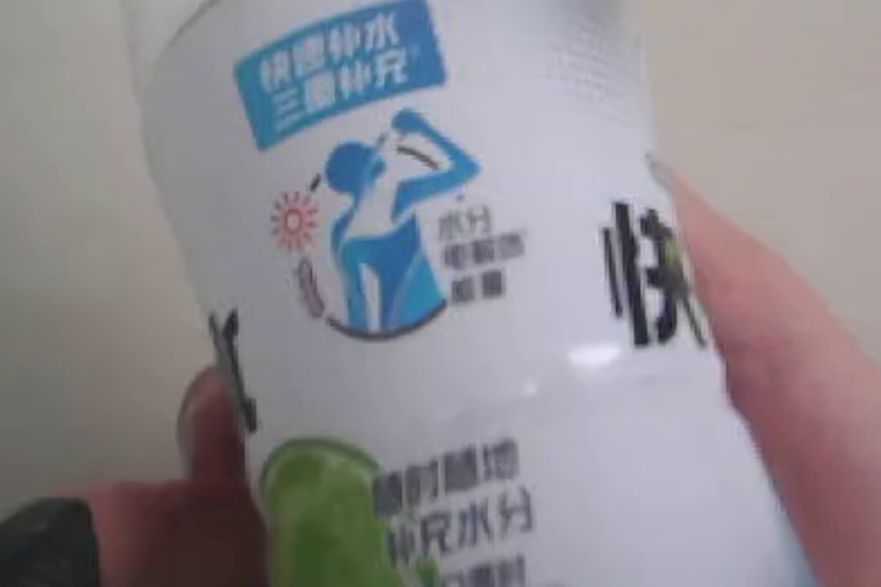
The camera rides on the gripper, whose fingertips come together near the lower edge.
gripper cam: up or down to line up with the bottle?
Up

